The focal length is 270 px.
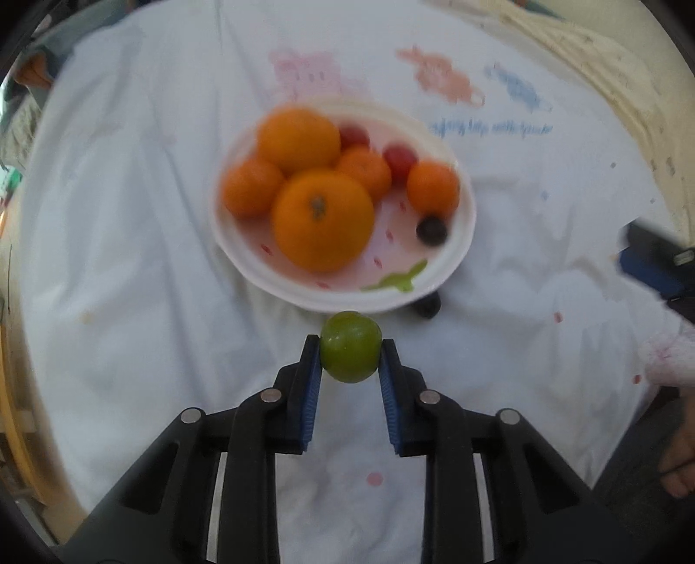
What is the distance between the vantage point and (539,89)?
308mm

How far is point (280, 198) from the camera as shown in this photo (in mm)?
148

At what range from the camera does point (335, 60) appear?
0.826ft

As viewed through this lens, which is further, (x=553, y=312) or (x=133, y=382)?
(x=553, y=312)

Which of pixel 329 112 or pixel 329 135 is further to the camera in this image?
pixel 329 112

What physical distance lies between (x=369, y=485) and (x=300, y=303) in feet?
0.412

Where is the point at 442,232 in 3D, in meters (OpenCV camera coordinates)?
(0.067, -0.033, 0.183)

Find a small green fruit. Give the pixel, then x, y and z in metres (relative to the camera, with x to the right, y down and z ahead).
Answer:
(351, 346), at (0.001, 0.029, 0.113)

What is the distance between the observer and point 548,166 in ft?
0.793

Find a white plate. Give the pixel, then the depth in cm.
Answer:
[461,256], 16.9 cm

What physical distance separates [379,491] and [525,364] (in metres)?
0.142

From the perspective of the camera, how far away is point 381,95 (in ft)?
0.789

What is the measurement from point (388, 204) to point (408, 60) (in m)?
0.250

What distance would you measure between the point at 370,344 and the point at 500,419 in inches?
2.54

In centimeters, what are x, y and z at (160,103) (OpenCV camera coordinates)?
(-21.0, -19.5, 19.4)

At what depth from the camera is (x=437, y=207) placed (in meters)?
0.178

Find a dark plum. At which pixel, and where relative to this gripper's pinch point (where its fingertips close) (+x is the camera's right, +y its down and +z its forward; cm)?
(431, 230), offset (5.9, -6.9, 5.1)

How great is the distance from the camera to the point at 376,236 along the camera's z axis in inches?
7.82

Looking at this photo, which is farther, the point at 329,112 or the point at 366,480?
the point at 329,112

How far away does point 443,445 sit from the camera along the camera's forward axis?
56mm
